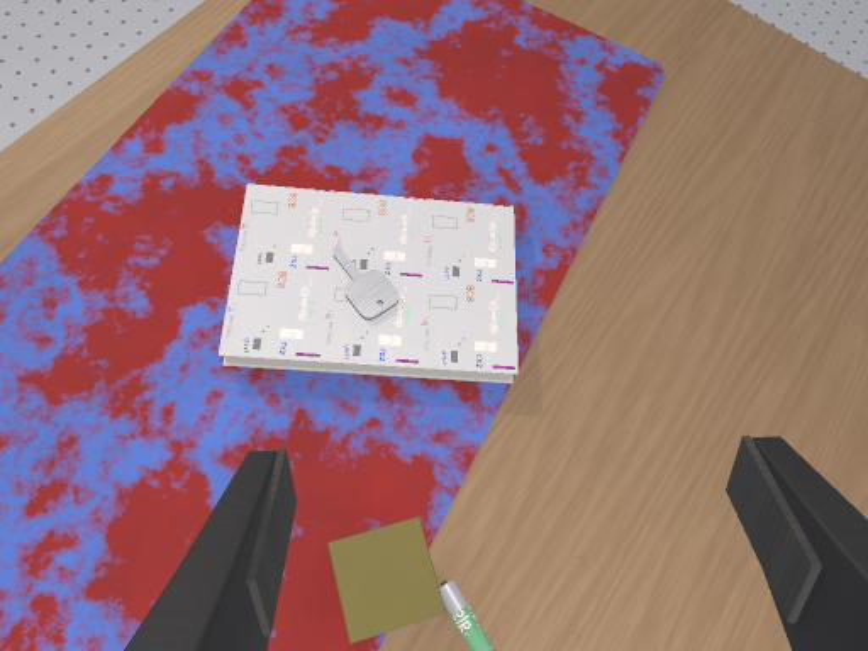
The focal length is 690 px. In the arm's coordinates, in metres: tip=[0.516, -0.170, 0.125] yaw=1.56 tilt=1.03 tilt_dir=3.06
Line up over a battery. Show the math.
Battery: at (465, 617)
Going straight down, the gripper lands at: (419, 565)
Offset right in the image ≈ 0.026 m
Offset up in the image ≈ -0.023 m
Image right, in the arm's axes = (cos(yaw), sin(yaw)) = (cos(1.56), sin(1.56)) = (0.011, 1.000)
Image up, in the arm's axes = (-sin(yaw), cos(yaw)) = (-1.000, 0.011)
Move = offset right * image right + offset up * image up = 0.026 * (0.011, 1.000) + (-0.023) * (-1.000, 0.011) = (0.023, 0.026) m
Goal = tip + move = (0.516, -0.170) + (0.023, 0.026) = (0.539, -0.144) m
Distance to move = sqrt(0.023^2 + 0.026^2) = 0.035 m
Lined up to begin with (within 0.02 m)? 0.035 >= 0.02, so no
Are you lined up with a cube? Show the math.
Cube: at (385, 578)
Going straight down, the gripper lands at: (419, 565)
Offset right in the image ≈ -0.016 m
Offset up in the image ≈ -0.006 m
Image right, in the arm's axes = (cos(yaw), sin(yaw)) = (cos(1.56), sin(1.56)) = (0.011, 1.000)
Image up, in the arm's axes = (-sin(yaw), cos(yaw)) = (-1.000, 0.011)
Move = offset right * image right + offset up * image up = -0.016 * (0.011, 1.000) + (-0.006) * (-1.000, 0.011) = (0.006, -0.016) m
Goal = tip + move = (0.516, -0.170) + (0.006, -0.016) = (0.522, -0.186) m
Distance to move = sqrt(0.006^2 + (-0.016)^2) = 0.017 m
Lined up (within 0.02 m)? 0.017 < 0.02, so yes
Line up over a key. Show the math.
Key: at (367, 289)
Going straight down, the gripper lands at: (419, 565)
Offset right in the image ≈ -0.028 m
Offset up in the image ≈ 0.159 m
Image right, in the arm's axes = (cos(yaw), sin(yaw)) = (cos(1.56), sin(1.56)) = (0.011, 1.000)
Image up, in the arm's axes = (-sin(yaw), cos(yaw)) = (-1.000, 0.011)
Move = offset right * image right + offset up * image up = -0.028 * (0.011, 1.000) + 0.159 * (-1.000, 0.011) = (-0.159, -0.026) m
Goal = tip + move = (0.516, -0.170) + (-0.159, -0.026) = (0.357, -0.196) m
Distance to move = sqrt((-0.159)^2 + (-0.026)^2) = 0.161 m
Lined up to begin with (within 0.02 m)? 0.161 >= 0.02, so no
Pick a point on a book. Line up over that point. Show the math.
Book: at (394, 238)
Going straight down, the gripper lands at: (419, 565)
Offset right in the image ≈ -0.011 m
Offset up in the image ≈ 0.196 m
Image right, in the arm's axes = (cos(yaw), sin(yaw)) = (cos(1.56), sin(1.56)) = (0.011, 1.000)
Image up, in the arm's axes = (-sin(yaw), cos(yaw)) = (-1.000, 0.011)
Move = offset right * image right + offset up * image up = -0.011 * (0.011, 1.000) + 0.196 * (-1.000, 0.011) = (-0.196, -0.009) m
Goal = tip + move = (0.516, -0.170) + (-0.196, -0.009) = (0.320, -0.179) m
Distance to move = sqrt((-0.196)^2 + (-0.009)^2) = 0.196 m
Lined up to begin with (within 0.02 m)? 0.196 >= 0.02, so no
